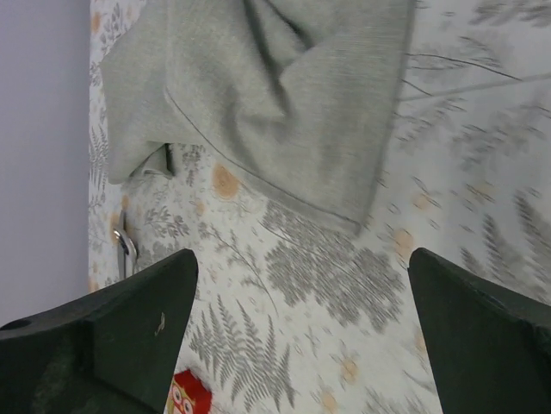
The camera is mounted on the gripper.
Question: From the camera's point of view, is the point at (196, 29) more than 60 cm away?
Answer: No.

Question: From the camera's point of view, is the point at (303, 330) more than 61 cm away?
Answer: No.

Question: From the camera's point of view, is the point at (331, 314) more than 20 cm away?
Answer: Yes.

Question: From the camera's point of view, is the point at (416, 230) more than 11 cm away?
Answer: Yes.

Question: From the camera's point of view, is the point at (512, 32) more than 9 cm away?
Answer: Yes.

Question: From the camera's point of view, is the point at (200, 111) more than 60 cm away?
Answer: No.

